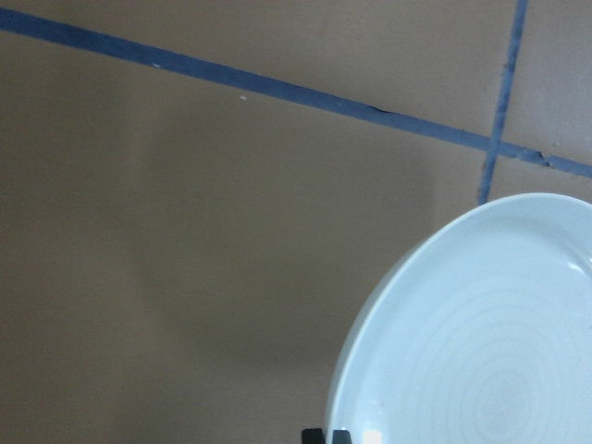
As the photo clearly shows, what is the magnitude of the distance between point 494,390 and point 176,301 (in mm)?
168

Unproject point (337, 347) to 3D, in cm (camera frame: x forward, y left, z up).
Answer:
(28.2, -2.7, -8.1)

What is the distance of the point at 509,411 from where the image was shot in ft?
0.677

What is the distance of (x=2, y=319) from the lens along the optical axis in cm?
20.8

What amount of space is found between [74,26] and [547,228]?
0.798 feet

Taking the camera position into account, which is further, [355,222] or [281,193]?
[355,222]

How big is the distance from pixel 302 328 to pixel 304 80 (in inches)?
5.96

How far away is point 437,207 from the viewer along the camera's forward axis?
0.980ft

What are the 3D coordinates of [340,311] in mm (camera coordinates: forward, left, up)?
(280, -29, -56)

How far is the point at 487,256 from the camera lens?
19.5 cm

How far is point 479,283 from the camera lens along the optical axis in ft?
0.641

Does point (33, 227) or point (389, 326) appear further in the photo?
point (33, 227)

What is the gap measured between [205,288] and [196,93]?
0.350 ft

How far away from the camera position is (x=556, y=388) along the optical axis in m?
0.216

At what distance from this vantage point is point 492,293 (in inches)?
7.81

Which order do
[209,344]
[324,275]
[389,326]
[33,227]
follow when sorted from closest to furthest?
[389,326] < [33,227] < [209,344] < [324,275]

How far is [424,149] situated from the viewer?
11.35 inches

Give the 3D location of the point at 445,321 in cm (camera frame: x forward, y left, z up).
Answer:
(19.1, -6.6, -4.3)

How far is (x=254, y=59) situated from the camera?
238 millimetres

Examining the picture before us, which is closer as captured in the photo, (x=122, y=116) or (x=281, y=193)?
(x=122, y=116)

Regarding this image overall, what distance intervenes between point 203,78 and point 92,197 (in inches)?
3.33

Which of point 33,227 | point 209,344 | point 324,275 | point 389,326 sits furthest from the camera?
point 324,275

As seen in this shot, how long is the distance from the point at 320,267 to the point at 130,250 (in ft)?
0.368
